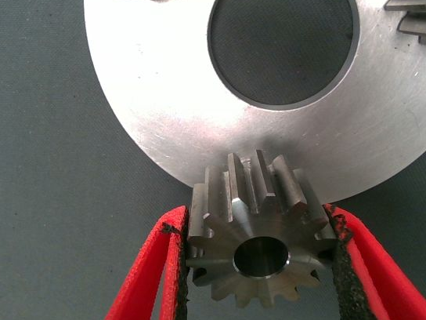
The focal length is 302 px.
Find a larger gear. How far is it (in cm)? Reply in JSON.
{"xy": [256, 241], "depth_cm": 8.7}
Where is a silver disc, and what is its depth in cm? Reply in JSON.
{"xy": [162, 101], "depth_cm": 11.6}
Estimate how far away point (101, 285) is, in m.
0.168
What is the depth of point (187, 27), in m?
0.106
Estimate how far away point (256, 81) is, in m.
0.118
